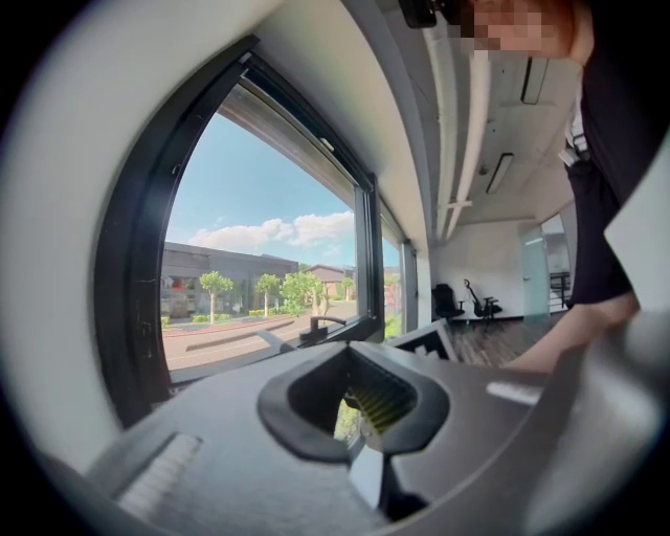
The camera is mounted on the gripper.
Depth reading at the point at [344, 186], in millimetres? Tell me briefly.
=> Roughly 820 mm from the viewpoint.
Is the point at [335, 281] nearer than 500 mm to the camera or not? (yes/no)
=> No
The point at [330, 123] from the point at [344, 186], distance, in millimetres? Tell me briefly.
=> Just about 337 mm.
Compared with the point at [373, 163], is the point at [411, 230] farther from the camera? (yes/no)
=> Yes
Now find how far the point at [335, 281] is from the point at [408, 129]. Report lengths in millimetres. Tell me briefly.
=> About 978 mm, straight-line.
